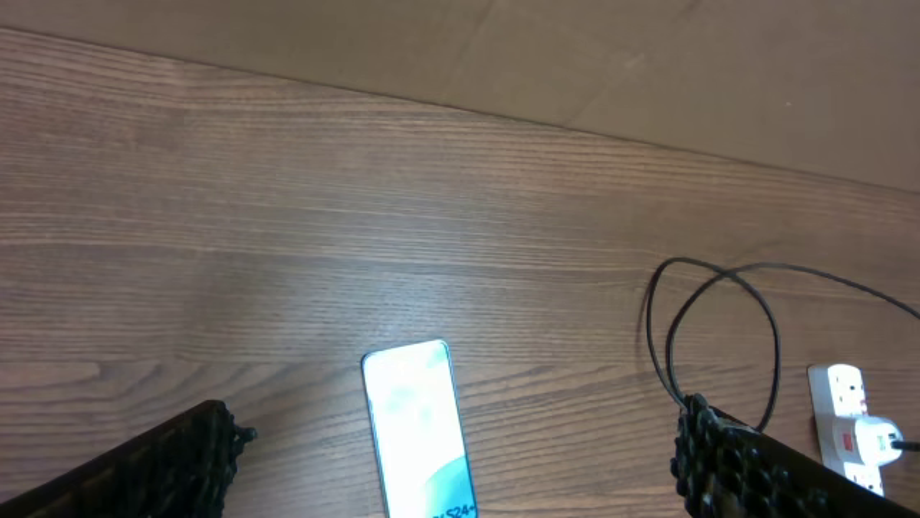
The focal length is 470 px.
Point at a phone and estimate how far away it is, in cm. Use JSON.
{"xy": [426, 475], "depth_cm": 38.9}
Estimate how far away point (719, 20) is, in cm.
36.0
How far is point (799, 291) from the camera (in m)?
0.588
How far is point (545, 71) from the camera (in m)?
0.420
